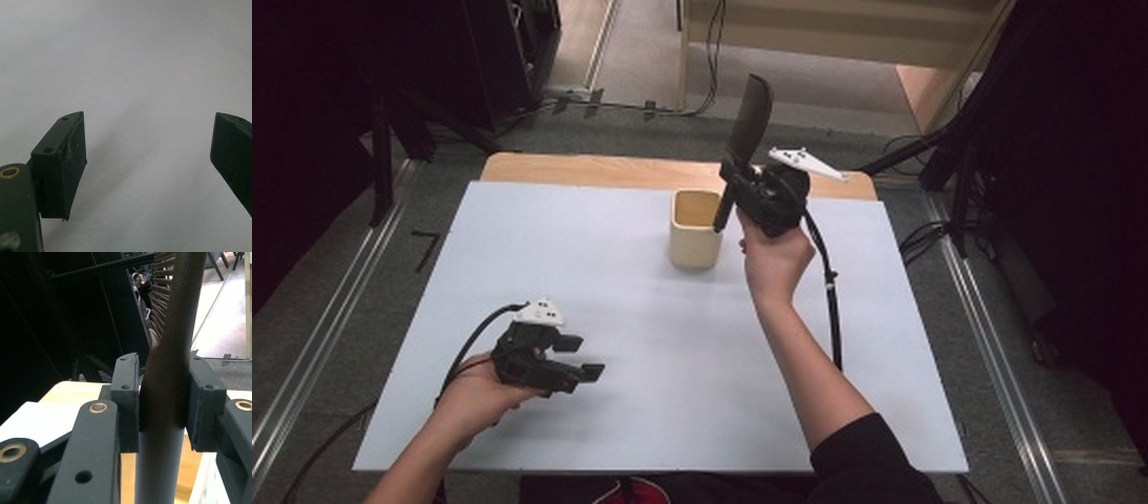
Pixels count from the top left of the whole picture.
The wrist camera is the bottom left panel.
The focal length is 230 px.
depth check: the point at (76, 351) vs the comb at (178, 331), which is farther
The point at (76, 351) lies farther out.
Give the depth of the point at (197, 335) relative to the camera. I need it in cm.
Approximately 192.0 cm.
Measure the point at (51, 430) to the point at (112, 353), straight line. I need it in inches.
Best guess: 42.6 in.
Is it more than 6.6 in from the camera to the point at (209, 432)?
No
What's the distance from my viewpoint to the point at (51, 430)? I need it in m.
Roughly 0.443 m from the viewpoint.
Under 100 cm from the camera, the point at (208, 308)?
No
